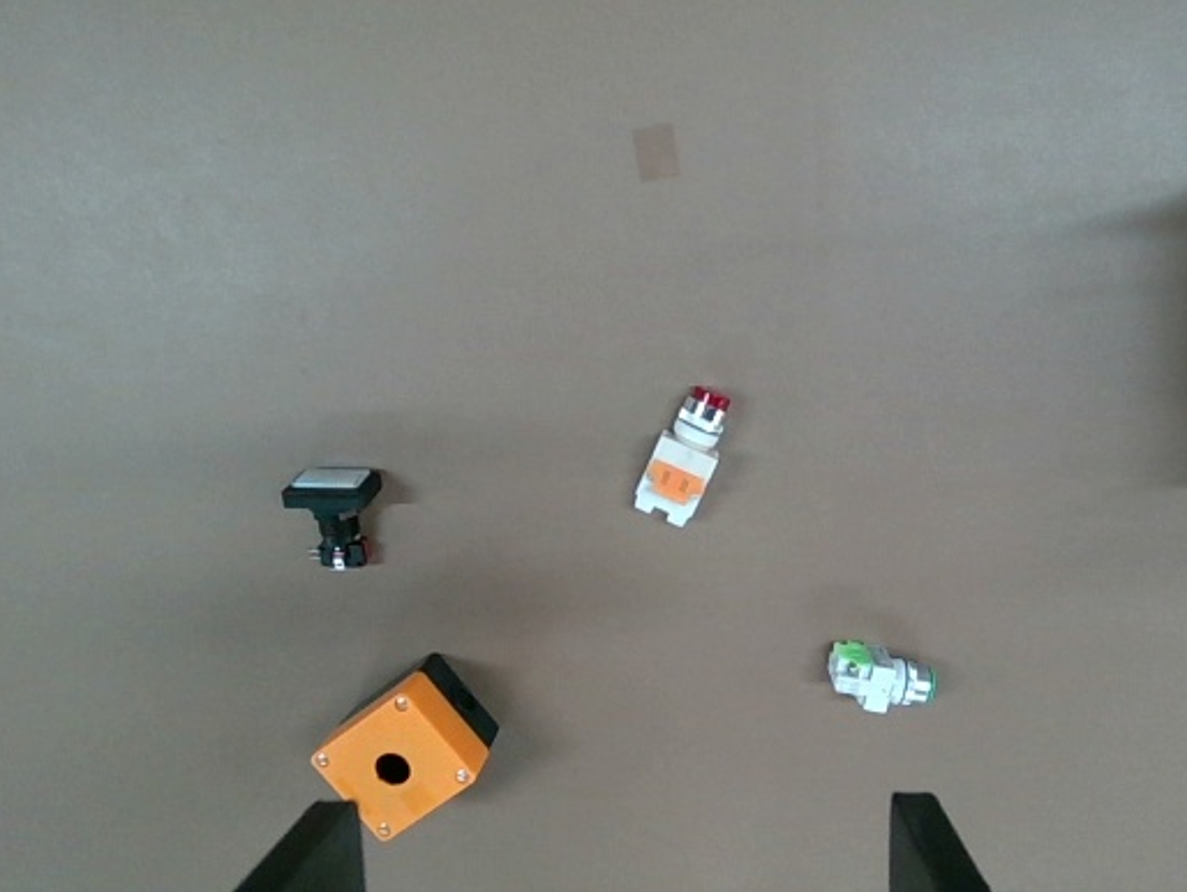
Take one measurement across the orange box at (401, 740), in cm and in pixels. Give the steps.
Actual size ~ 7.4 cm
Edges: (369, 703), (450, 797)
Apparent size = sqrt((450 - 369)**2 + (797 - 703)**2) = 124 px
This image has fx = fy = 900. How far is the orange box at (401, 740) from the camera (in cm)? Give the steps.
Depth = focal length * actual size / apparent size = 900 * 7.4 / 124 = 53.7 cm
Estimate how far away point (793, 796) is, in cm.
61.0
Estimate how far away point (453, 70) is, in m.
0.51
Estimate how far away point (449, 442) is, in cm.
56.0
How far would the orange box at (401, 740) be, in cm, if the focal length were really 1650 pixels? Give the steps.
Depth = focal length * actual size / apparent size = 1650 * 7.4 / 124 = 98.5 cm
